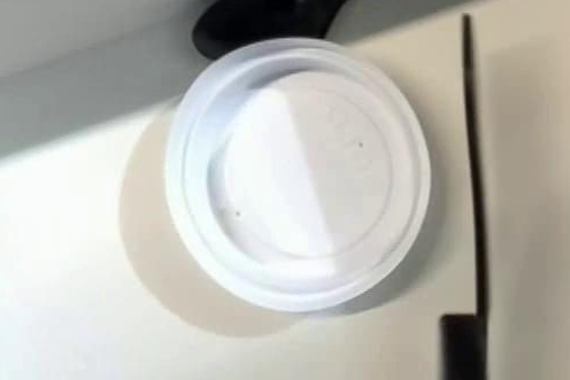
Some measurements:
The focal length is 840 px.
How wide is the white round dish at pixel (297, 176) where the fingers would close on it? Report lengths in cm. 9.3 cm
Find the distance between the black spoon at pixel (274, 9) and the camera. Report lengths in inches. 11.2 in
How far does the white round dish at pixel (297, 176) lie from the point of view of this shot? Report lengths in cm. 29.8 cm
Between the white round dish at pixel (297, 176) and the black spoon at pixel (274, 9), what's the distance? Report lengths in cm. 5.7 cm
